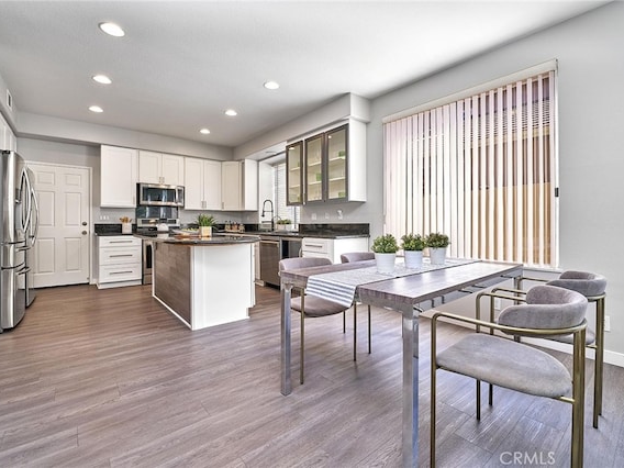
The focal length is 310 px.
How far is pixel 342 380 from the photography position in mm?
2104

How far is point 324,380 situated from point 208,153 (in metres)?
5.66

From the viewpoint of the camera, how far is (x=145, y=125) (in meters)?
5.28

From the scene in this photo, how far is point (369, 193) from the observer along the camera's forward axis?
4.30 metres

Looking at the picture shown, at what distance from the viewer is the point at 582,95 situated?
2510 millimetres

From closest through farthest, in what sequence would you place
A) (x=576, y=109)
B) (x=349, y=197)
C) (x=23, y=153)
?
(x=576, y=109) < (x=349, y=197) < (x=23, y=153)

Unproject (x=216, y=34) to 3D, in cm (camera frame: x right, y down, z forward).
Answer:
(-84, -177, 273)

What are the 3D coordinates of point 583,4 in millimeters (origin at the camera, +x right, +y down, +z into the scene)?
(2072, -1747, 2409)

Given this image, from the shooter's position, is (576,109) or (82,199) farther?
(82,199)

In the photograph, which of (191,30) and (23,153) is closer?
(191,30)

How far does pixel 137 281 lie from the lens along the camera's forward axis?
5.47 meters

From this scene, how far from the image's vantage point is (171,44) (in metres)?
2.87

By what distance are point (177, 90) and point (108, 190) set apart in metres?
2.52

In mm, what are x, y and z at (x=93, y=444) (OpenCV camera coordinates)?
(-1043, 1005, 1464)

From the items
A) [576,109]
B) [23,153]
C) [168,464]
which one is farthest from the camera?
[23,153]

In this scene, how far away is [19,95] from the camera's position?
156 inches

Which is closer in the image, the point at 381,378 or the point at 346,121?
the point at 381,378

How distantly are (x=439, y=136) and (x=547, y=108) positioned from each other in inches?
38.6

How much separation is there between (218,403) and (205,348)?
880mm

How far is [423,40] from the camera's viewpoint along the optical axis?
2836 mm

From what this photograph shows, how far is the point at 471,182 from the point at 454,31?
140cm

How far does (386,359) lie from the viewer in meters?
2.43

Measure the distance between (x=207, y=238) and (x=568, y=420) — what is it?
10.1 ft
